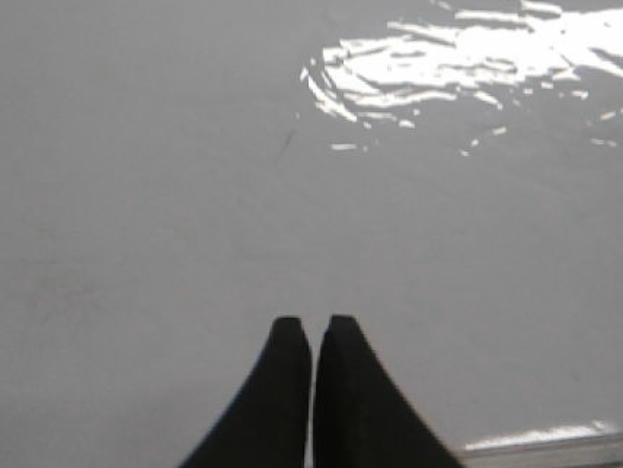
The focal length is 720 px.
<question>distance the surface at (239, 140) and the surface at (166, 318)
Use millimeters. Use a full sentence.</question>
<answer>Going straight from the surface at (239, 140) to the surface at (166, 318) covers 77mm.</answer>
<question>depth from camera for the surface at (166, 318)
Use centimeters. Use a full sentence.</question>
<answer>The camera sees the surface at (166, 318) at a depth of 28.0cm.</answer>
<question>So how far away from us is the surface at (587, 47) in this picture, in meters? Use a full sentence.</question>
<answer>Seen from the camera, the surface at (587, 47) lies at a depth of 0.308m.</answer>
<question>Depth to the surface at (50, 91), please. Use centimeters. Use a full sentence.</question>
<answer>The camera is separated from the surface at (50, 91) by 30.2cm.</answer>
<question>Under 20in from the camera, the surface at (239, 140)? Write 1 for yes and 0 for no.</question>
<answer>1</answer>
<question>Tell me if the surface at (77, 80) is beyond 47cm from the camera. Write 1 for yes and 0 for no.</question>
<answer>0</answer>
